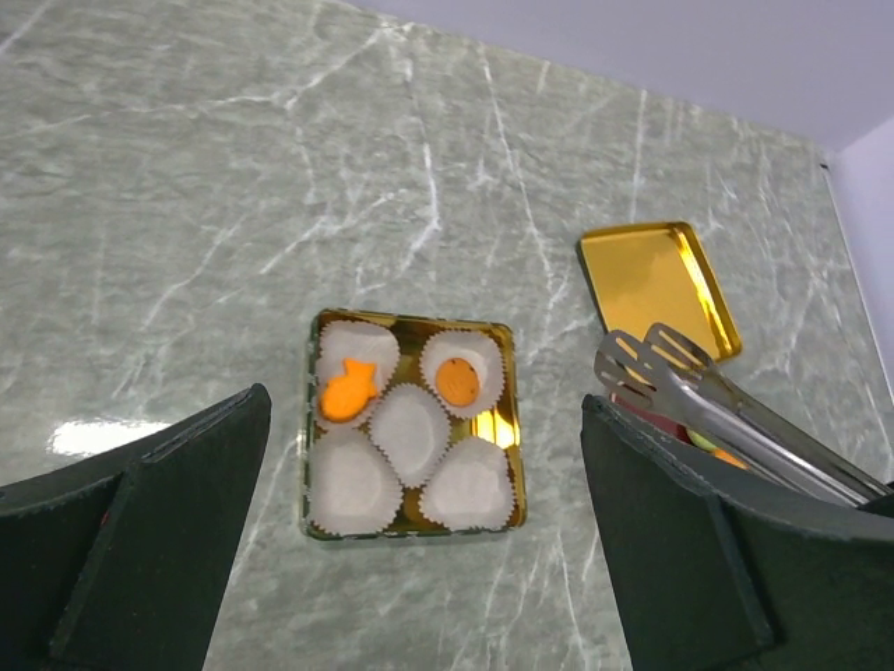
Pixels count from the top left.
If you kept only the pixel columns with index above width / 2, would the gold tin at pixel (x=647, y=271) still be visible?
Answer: yes
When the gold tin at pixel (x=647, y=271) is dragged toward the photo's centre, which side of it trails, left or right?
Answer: right
